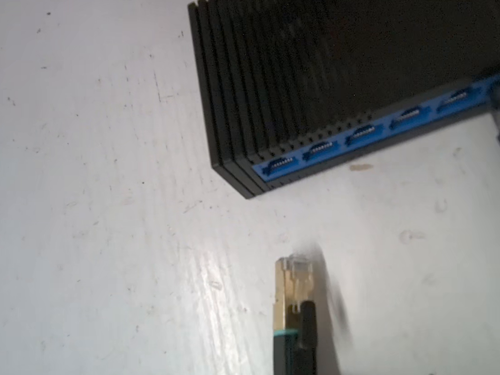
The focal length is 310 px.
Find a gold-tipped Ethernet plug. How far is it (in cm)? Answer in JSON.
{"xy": [295, 282], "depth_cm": 9.8}
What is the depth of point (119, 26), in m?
0.162
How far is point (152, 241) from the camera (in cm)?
12.7
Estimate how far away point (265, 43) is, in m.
0.101
